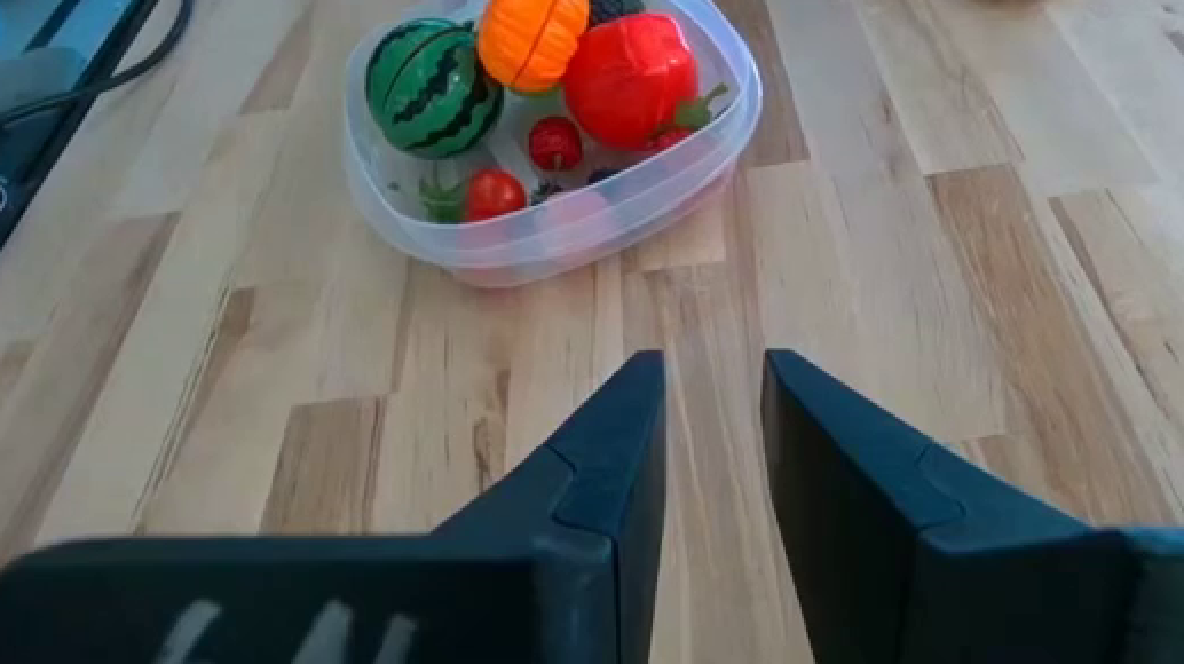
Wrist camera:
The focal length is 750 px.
### Considering the gripper fingers open to 3.4 centimetres, is the striped melon narrow enough to fit between them? (Y/N)
N

### Camera directions only: what left/right, up/down and forward/back move takes the striped melon at <433, 92> to the small red berry at <555, 145>? A rough figure will do.
Right: 5 centimetres, down: 2 centimetres, forward: 1 centimetre

